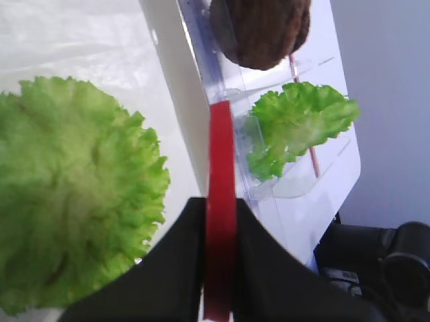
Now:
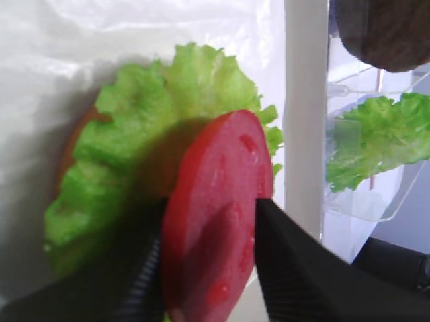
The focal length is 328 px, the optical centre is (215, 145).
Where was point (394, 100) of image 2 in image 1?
[278, 92]
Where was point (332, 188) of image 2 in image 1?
[259, 178]
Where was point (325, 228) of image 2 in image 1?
[263, 216]
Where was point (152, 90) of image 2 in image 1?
[8, 114]
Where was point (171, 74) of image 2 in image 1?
[25, 102]
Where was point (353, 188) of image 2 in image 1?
[279, 175]
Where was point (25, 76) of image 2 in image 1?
out of view
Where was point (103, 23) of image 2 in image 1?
out of view
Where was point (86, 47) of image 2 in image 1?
out of view
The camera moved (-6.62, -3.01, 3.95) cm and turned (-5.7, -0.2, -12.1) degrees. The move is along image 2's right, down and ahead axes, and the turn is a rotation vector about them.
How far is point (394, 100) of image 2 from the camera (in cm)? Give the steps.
Match in image 1: (278, 92)
Lens distortion: small
Corrected for the turn = (278, 92) rotated by (5.7, 0.2, 12.1) degrees = (294, 73)
Disparity in x = 294 - 394 = -100 px
Pixels from centre = 294 - 215 = 79 px
Depth = (focal length · move right - pixels from centre · move ahead) / disparity = (328 · (-6.62) - 79 · 3.95) / (-100) = (-2171.36 - 312.05) / (-100) = -2483.41 / (-100) = 24.8 cm
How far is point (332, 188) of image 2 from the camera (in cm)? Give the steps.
Match in image 1: (259, 178)
Lens distortion: small
Corrected for the turn = (259, 178) rotated by (5.7, 0.2, 12.1) degrees = (255, 154)
Disparity in x = 255 - 332 = -77 px
Pixels from centre = 255 - 215 = 40 px
Depth = (focal length · move right - pixels from centre · move ahead) / disparity = (328 · (-6.62) - 40 · 3.95) / (-77) = (-2171.36 - 158) / (-77) = -2329.36 / (-77) = 30.3 cm
